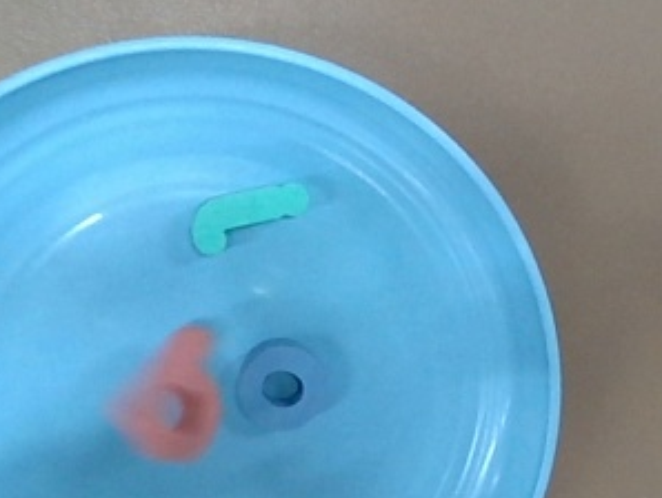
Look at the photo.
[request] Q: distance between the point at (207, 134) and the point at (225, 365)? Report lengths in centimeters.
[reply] 6.5cm
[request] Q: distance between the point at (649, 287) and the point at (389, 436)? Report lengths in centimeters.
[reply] 9.4cm
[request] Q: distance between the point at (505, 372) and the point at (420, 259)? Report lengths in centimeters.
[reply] 4.0cm
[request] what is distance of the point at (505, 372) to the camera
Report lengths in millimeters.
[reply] 243mm
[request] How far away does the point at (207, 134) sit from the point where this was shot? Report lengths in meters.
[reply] 0.225m
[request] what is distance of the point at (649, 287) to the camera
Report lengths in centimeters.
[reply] 26.8cm
